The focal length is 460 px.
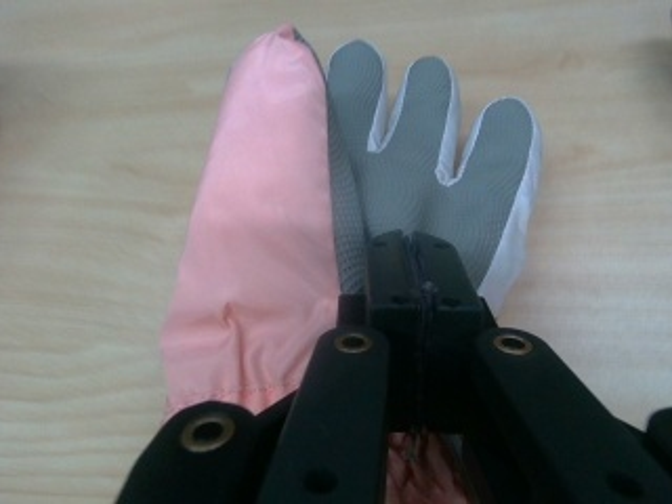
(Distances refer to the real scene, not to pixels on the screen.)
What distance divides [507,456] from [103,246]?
196 millimetres

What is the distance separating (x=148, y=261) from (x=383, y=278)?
142mm

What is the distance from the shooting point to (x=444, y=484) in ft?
0.279

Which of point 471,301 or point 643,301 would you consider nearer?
point 471,301

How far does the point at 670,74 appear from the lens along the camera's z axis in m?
0.197

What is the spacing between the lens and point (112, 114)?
0.263m

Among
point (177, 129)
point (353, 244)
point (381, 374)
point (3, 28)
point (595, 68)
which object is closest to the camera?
point (381, 374)

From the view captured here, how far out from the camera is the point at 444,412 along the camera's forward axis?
0.081m

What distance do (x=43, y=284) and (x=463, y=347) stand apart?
0.194 metres

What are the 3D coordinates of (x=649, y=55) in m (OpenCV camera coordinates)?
(0.148, -0.093, 0.206)

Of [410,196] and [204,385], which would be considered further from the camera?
[410,196]

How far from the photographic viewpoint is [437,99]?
0.539ft

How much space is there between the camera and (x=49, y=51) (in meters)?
0.318

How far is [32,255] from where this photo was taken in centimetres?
21.4

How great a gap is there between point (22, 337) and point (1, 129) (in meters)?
0.153

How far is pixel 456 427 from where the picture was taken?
0.081 m

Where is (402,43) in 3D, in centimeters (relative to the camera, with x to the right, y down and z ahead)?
(3.7, -11.4, 24.7)
